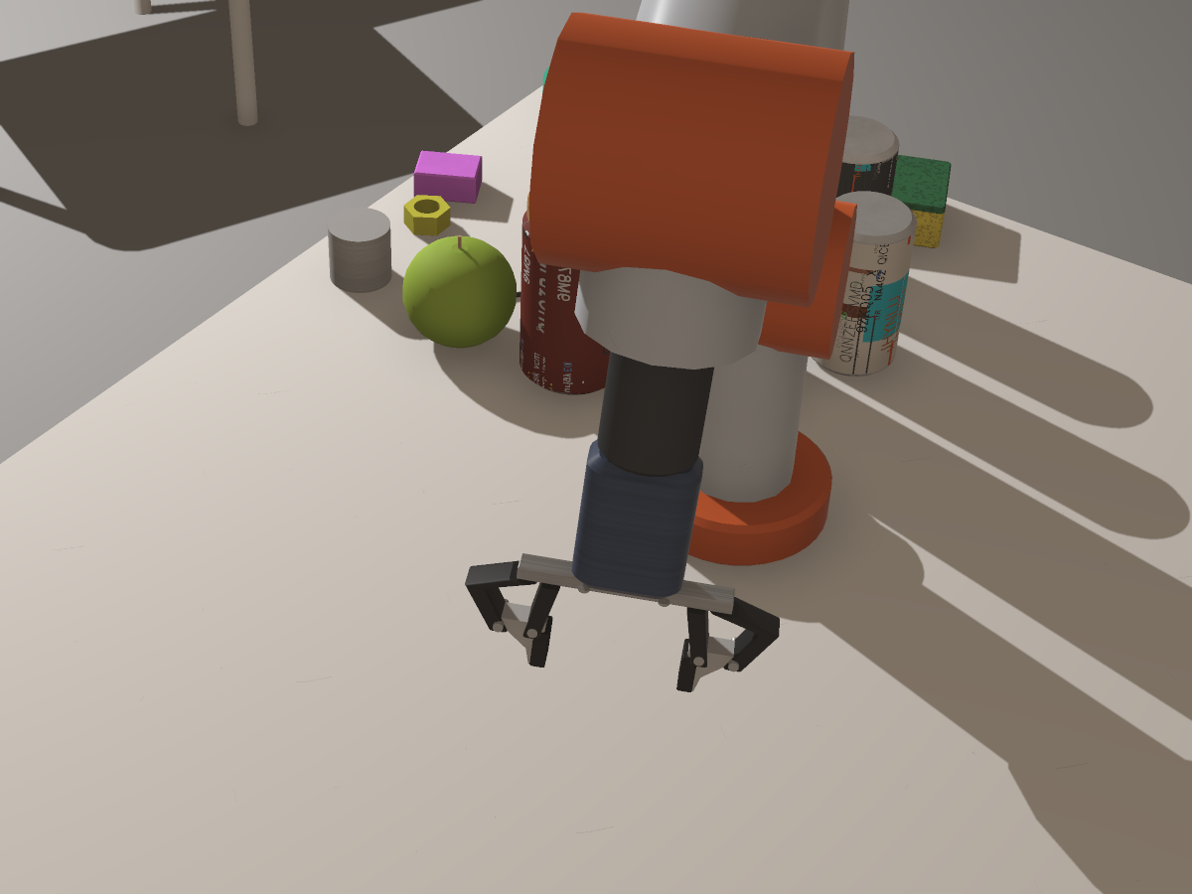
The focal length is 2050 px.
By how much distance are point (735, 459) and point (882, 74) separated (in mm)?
1915

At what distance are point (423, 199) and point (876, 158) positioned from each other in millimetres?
364

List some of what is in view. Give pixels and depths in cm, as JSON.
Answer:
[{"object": "can", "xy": [873, 285], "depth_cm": 144.3}, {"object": "cylinder", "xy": [360, 249], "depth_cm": 153.0}]

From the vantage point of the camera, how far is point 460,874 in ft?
3.706

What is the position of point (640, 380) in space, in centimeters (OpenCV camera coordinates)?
(1.7, -2.6, 80.0)

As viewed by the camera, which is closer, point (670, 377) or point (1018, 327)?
point (670, 377)

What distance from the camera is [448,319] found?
146.0 centimetres

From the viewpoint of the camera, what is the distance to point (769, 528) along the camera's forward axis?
4.312 ft

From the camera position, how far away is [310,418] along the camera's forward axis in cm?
143.5

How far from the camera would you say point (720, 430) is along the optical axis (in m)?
1.298

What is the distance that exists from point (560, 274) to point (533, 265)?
22 mm

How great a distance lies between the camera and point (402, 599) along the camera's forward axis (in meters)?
1.297

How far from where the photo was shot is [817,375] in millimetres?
1497

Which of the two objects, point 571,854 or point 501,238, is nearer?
point 571,854

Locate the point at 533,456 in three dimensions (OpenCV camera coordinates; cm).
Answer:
(-4.3, 0.6, 141.3)

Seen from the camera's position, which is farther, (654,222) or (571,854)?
(571,854)

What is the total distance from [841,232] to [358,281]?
0.468m

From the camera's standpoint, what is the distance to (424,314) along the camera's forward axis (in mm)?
1466
